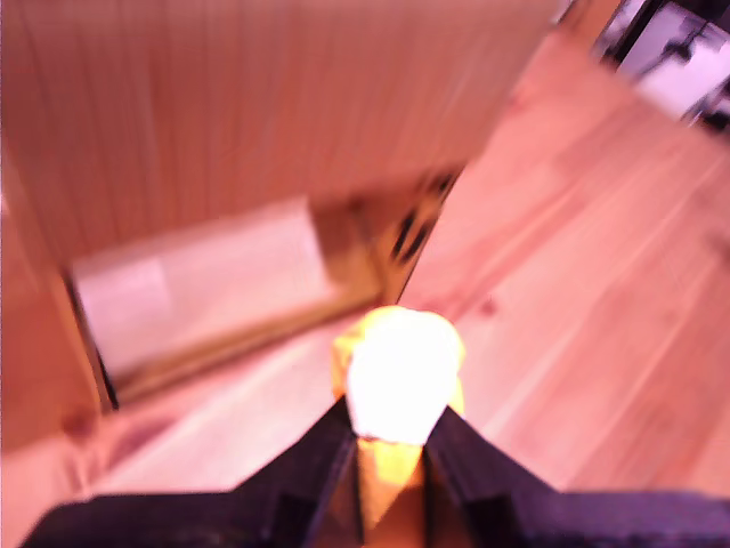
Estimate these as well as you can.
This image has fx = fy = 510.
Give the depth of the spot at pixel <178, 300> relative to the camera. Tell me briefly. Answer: About 9.2 inches from the camera.
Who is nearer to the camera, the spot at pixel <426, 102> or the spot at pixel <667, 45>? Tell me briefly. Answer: The spot at pixel <426, 102>, it seems.
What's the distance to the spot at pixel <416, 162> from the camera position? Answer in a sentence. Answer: Its depth is about 7.5 inches.
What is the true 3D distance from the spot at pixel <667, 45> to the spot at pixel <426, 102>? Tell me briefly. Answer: Looks like 65.0 inches.
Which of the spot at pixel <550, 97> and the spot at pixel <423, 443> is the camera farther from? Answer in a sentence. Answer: The spot at pixel <550, 97> is farther.
